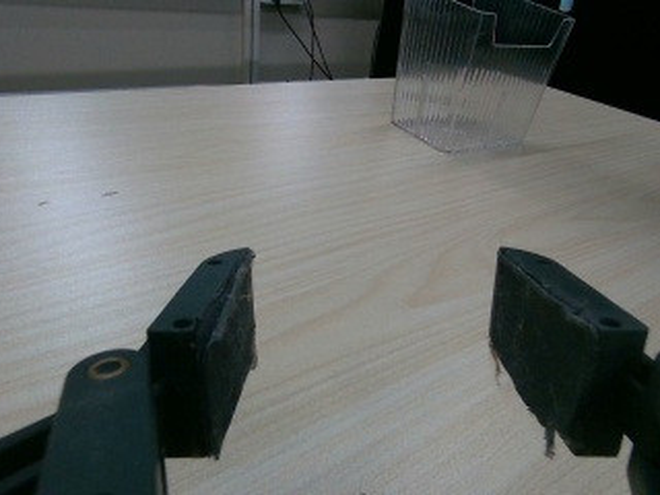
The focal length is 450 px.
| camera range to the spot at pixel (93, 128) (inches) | 13 |
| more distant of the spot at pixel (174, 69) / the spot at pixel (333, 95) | spot at pixel (174, 69) |
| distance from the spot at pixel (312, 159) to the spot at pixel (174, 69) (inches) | 56 |
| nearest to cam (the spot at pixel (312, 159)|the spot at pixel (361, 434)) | spot at pixel (361, 434) |
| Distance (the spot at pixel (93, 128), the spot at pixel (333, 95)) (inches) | 9 |
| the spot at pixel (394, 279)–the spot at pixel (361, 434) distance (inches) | 3 |
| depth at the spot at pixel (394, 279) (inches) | 9 |
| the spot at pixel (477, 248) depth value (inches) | 10 |
